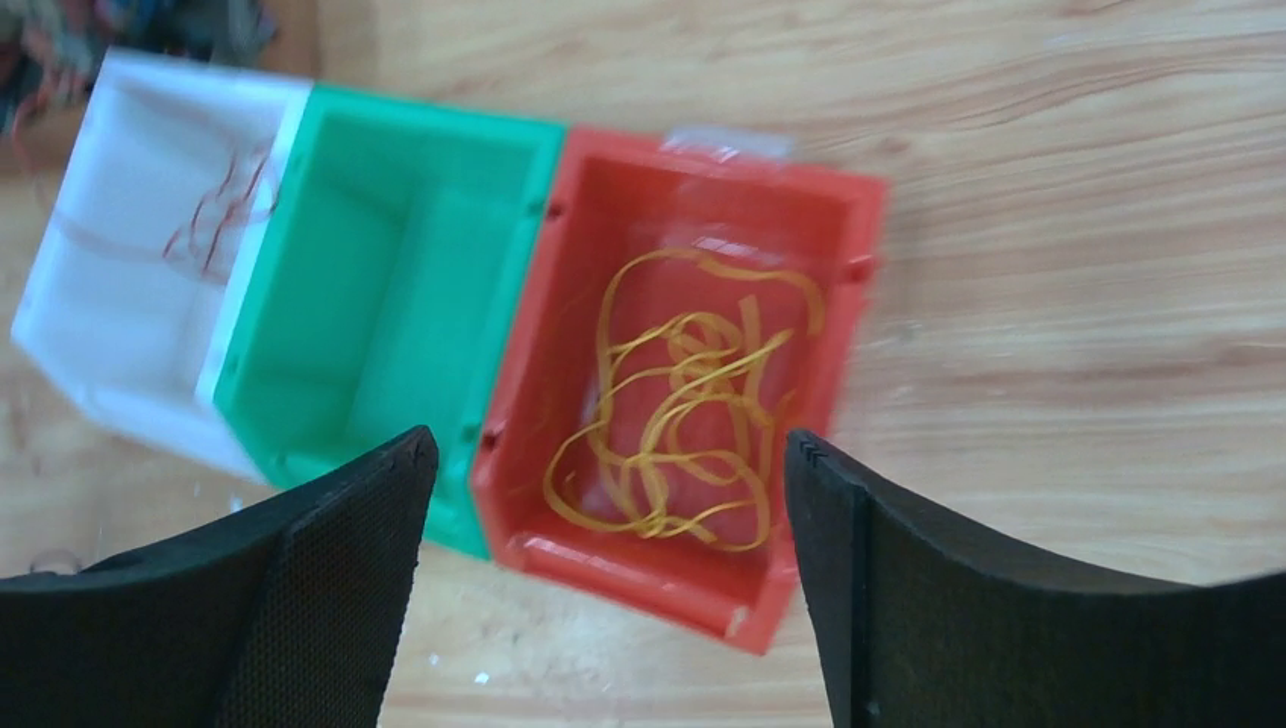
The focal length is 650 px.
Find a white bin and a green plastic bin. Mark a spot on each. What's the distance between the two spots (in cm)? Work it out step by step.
White bin: at (131, 299), depth ≈ 33.8 cm
Green plastic bin: at (385, 279), depth ≈ 34.3 cm
Difference in the image plane ≈ 13.3 cm
Depth difference = 34.3 - 33.8 = 0.5 cm
Straight-line distance = sqrt(difference in the image plane^2 + depth difference^2) = sqrt(13.3^2 + 0.5^2) = 13.3 cm
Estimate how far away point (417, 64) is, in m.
0.364
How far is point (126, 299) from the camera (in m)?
0.336
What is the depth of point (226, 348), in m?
0.272
